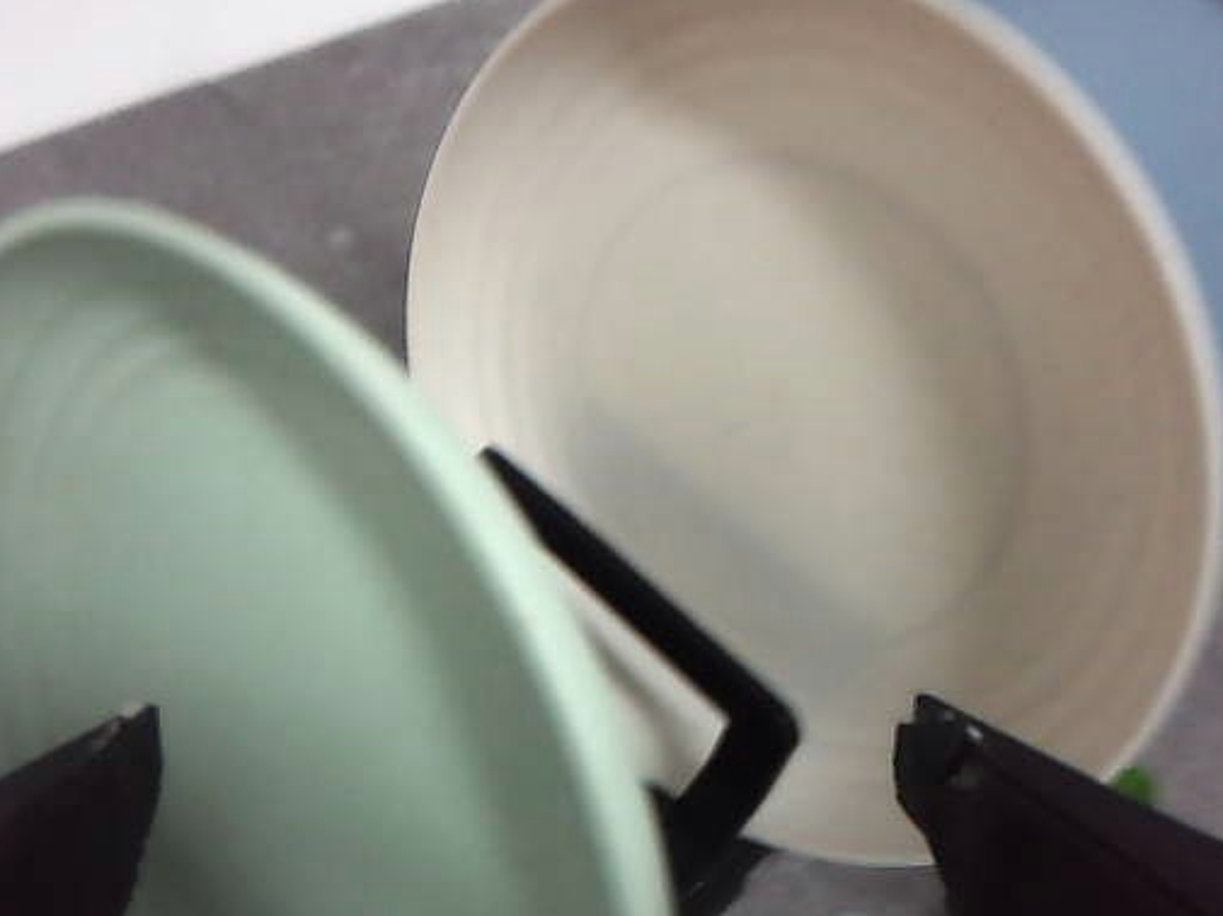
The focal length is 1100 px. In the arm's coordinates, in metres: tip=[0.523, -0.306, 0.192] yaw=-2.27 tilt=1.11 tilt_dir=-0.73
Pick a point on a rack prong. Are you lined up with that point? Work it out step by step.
Rack prong: pixel (698, 682)
Going straight down, the gripper lands at: (522, 885)
Gap right in the picture: about 0.045 m
Gap up in the picture: about 0.083 m
Picture right, in the arm's axes = (cos(yaw), sin(yaw)) = (cos(-2.27), sin(-2.27)) = (-0.644, -0.765)
Picture up, in the arm's axes = (-sin(yaw), cos(yaw)) = (0.765, -0.644)
Move = gap right * picture right + gap up * picture up = 0.045 * (-0.644, -0.765) + 0.083 * (0.765, -0.644) = (0.035, -0.088) m
New position = tip + move = (0.523, -0.306) + (0.035, -0.088) = (0.558, -0.394) m
Length of the move = sqrt(0.035^2 + (-0.088)^2) = 0.095 m
Lined up (within 0.02 m)? 0.095 >= 0.02, so no
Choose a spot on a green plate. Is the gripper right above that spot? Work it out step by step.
Green plate: pixel (228, 660)
Going straight down, the gripper lands at: (522, 885)
Gap right in the picture: about -0.055 m
Gap up in the picture: about 0.052 m
Picture right, in the arm's axes = (cos(yaw), sin(yaw)) = (cos(-2.27), sin(-2.27)) = (-0.644, -0.765)
Picture up, in the arm's axes = (-sin(yaw), cos(yaw)) = (0.765, -0.644)
Move = gap right * picture right + gap up * picture up = -0.055 * (-0.644, -0.765) + 0.052 * (0.765, -0.644) = (0.075, 0.009) m
New position = tip + move = (0.523, -0.306) + (0.075, 0.009) = (0.598, -0.297) m
Length of the move = sqrt(0.075^2 + 0.009^2) = 0.076 m
Lined up (within 0.02 m)? 0.076 >= 0.02, so no
